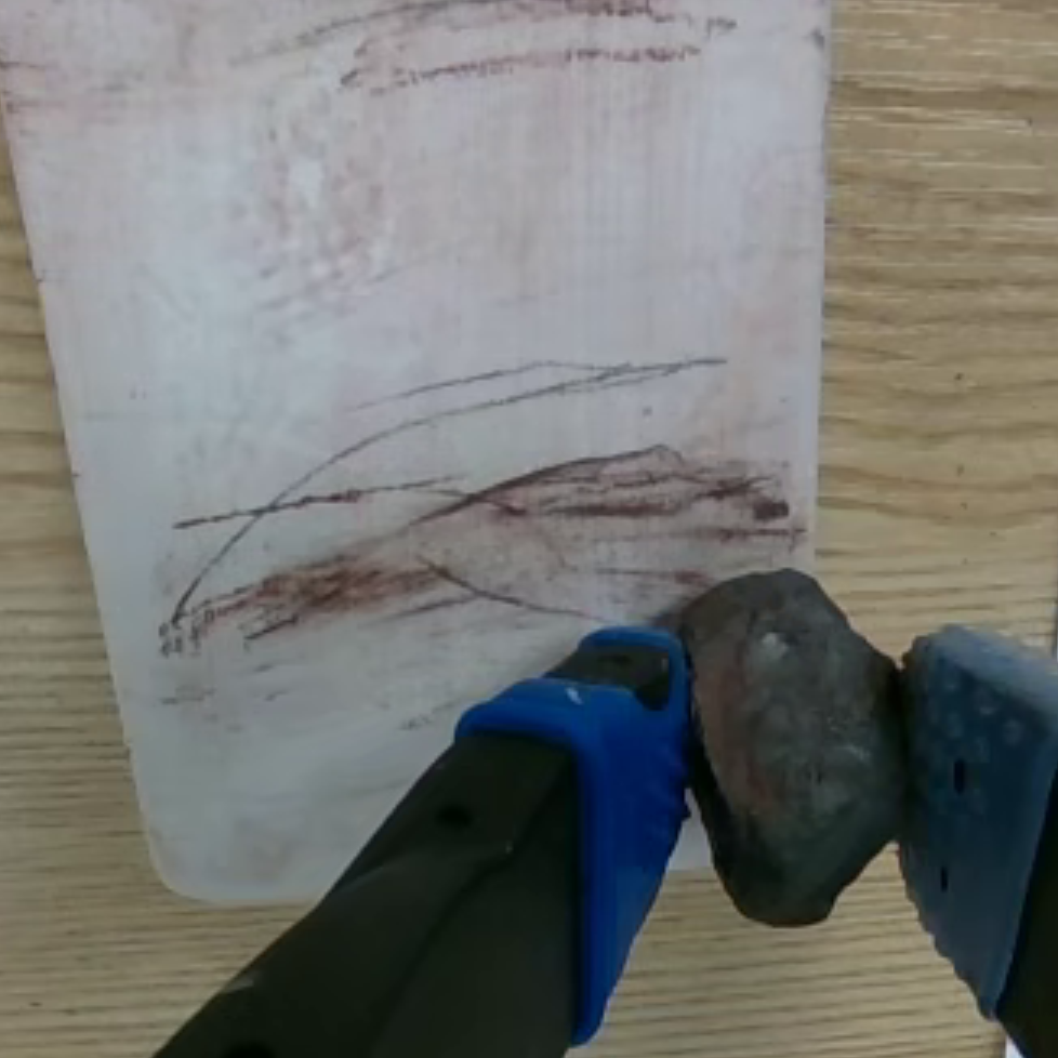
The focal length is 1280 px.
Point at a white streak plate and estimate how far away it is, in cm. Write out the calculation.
Pixel: (413, 306)
Opposite edges: (60, 391), (819, 391)
Size in the image = 819 − 60 = 759 px
Real size ≈ 5.8 cm
Depth = focal length × real size ÷ size in the image = 1280 × 5.8 ÷ 759 = 9.8 cm
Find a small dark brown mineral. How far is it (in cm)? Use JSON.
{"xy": [783, 738], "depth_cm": 11.7}
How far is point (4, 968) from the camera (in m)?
0.129
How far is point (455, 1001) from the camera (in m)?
0.089
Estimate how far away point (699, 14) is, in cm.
9.1
